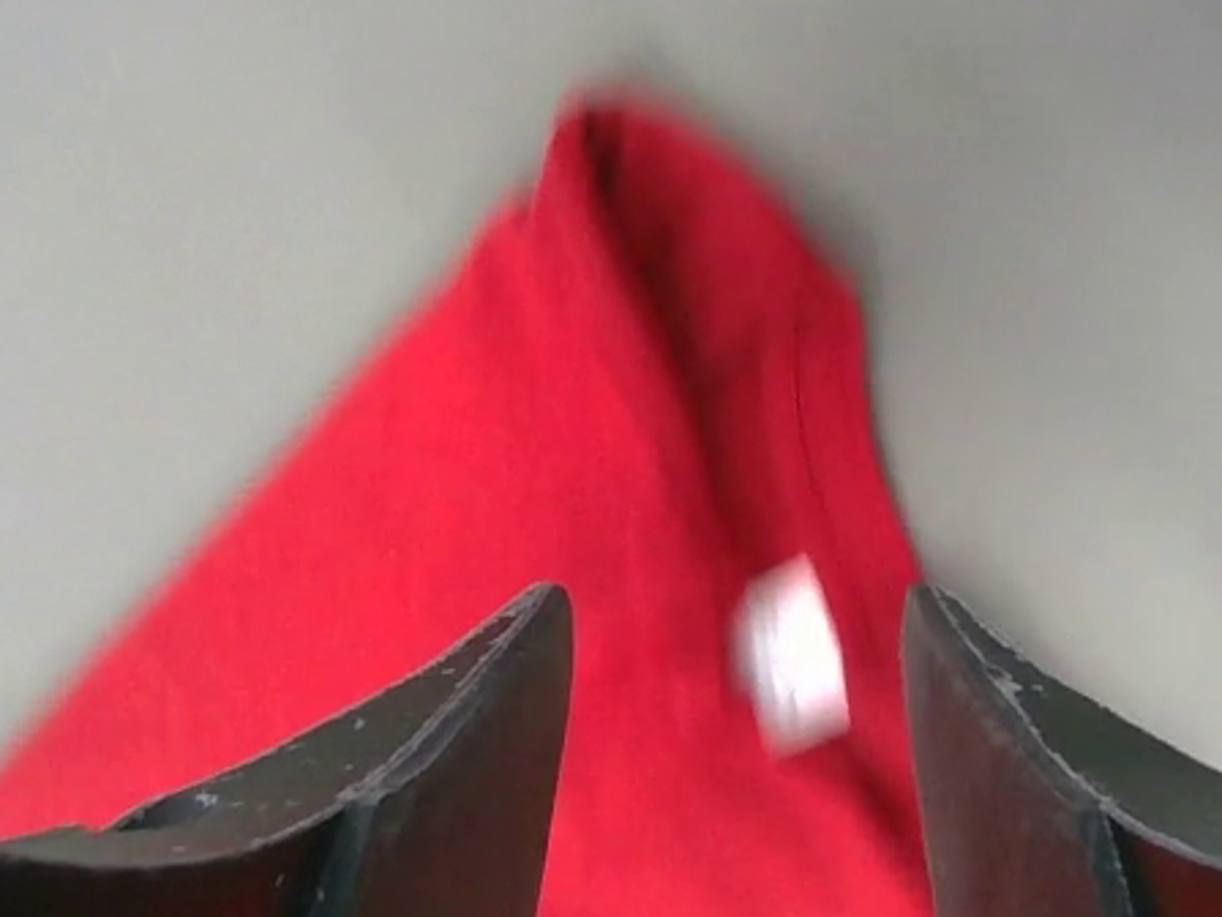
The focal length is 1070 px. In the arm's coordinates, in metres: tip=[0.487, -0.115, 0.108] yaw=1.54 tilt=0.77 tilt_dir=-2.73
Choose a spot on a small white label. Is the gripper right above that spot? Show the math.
Small white label: at (789, 648)
Going straight down, the gripper lands at: (898, 475)
Gap right in the image ≈ -0.021 m
Gap up in the image ≈ -0.040 m
Image right, in the arm's axes = (cos(yaw), sin(yaw)) = (cos(1.54), sin(1.54)) = (0.031, 1.000)
Image up, in the arm's axes = (-sin(yaw), cos(yaw)) = (-1.000, 0.031)
Move = gap right × image right + gap up × image up = -0.021 × (0.031, 1.000) + (-0.040) × (-1.000, 0.031) = (0.039, -0.022) m
Goal = tip + move = (0.487, -0.115) + (0.039, -0.022) = (0.526, -0.137) m
Distance to move = √(0.039² + (-0.022)²) = 0.045 m
Lined up (within 0.02 m)? 0.045 ≥ 0.02, so no
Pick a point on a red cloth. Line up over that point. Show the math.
Red cloth: at (617, 413)
Going straight down, the gripper lands at: (898, 475)
Gap right in the image ≈ -0.060 m
Gap up in the image ≈ 0.011 m
Image right, in the arm's axes = (cos(yaw), sin(yaw)) = (cos(1.54), sin(1.54)) = (0.031, 1.000)
Image up, in the arm's axes = (-sin(yaw), cos(yaw)) = (-1.000, 0.031)
Move = gap right × image right + gap up × image up = -0.060 × (0.031, 1.000) + 0.011 × (-1.000, 0.031) = (-0.013, -0.060) m
Goal = tip + move = (0.487, -0.115) + (-0.013, -0.060) = (0.474, -0.175) m
Distance to move = √((-0.013)² + (-0.060)²) = 0.061 m
Lined up already (within 0.02 m)? 0.061 ≥ 0.02, so no
